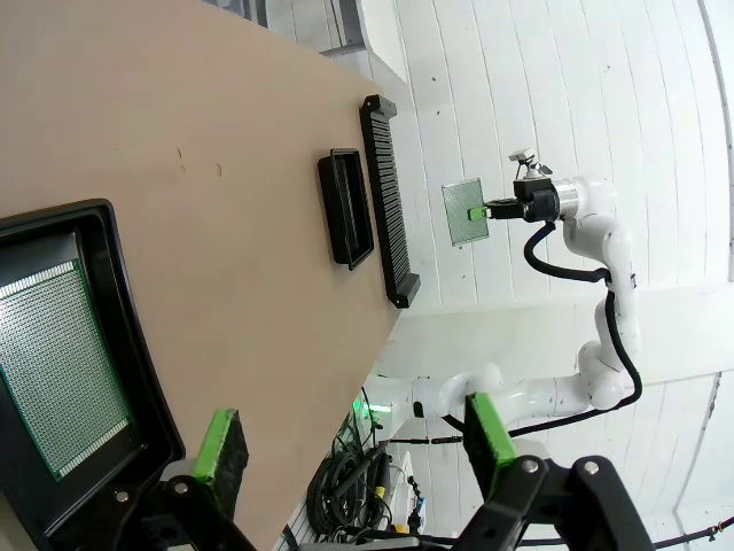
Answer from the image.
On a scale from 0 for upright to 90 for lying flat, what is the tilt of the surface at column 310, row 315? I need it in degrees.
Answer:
90°
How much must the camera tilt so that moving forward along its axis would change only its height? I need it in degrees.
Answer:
73°
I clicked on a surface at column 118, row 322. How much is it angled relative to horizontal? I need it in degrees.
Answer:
85°
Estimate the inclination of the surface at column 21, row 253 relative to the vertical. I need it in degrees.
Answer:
87°
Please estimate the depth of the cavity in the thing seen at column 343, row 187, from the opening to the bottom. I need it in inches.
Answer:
0.9 in
